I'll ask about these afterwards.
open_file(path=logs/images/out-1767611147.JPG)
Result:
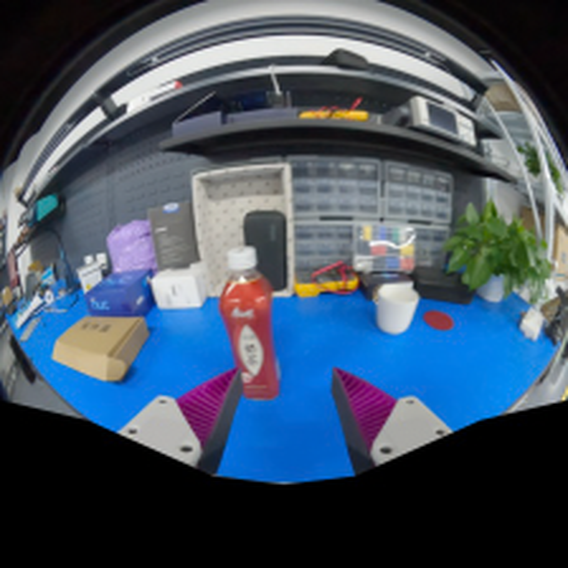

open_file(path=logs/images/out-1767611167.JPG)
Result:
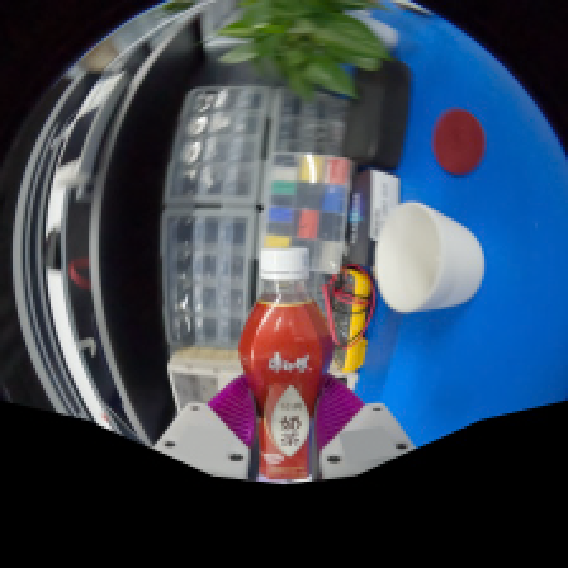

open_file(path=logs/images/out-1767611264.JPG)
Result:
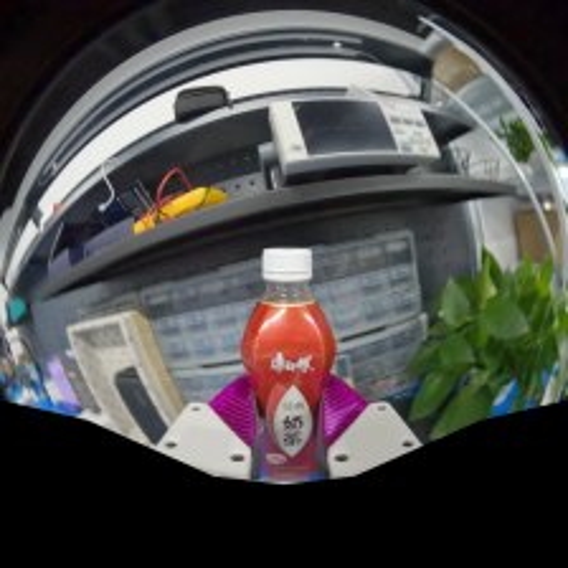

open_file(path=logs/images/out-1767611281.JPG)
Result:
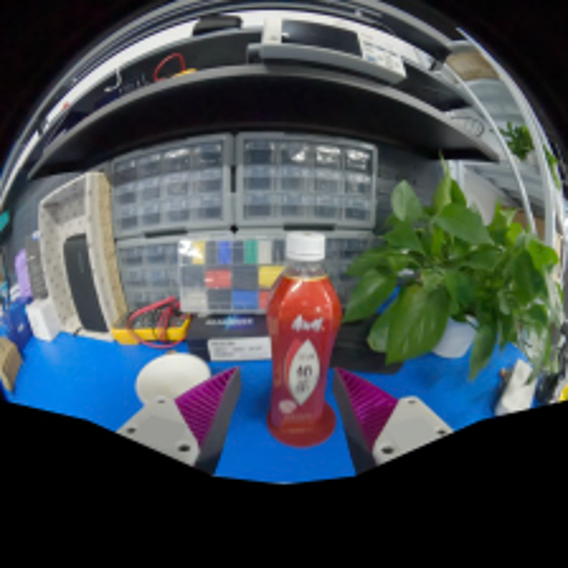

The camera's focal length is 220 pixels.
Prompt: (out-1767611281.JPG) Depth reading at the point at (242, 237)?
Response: 0.373 metres

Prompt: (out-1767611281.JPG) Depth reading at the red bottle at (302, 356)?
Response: 0.172 metres

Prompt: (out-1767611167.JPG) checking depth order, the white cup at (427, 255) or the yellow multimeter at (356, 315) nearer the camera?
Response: the white cup

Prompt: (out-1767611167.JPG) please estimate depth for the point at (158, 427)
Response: 0.397 metres

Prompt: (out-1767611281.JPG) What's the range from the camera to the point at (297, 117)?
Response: 0.389 metres

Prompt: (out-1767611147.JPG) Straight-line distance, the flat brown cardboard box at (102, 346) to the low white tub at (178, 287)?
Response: 0.283 metres

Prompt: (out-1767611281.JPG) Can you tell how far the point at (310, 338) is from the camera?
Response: 0.165 metres

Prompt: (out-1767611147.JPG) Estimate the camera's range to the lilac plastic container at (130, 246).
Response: 0.583 metres

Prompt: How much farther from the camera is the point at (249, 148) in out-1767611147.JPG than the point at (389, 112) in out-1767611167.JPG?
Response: 0.471 metres

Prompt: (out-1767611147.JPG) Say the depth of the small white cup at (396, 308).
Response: 0.388 metres

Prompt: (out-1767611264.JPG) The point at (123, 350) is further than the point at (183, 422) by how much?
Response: 0.315 metres

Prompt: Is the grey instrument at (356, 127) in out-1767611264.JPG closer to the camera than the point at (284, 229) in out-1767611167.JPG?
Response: yes

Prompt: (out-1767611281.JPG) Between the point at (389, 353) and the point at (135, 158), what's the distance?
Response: 0.545 metres

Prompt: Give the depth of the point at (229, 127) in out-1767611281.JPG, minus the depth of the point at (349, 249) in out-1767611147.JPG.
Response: -0.210 metres

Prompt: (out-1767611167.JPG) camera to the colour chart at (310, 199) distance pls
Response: 0.335 metres

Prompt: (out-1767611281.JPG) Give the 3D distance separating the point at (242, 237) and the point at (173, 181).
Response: 0.180 metres

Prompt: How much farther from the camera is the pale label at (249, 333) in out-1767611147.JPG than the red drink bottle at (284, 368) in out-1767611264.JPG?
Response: 0.149 metres

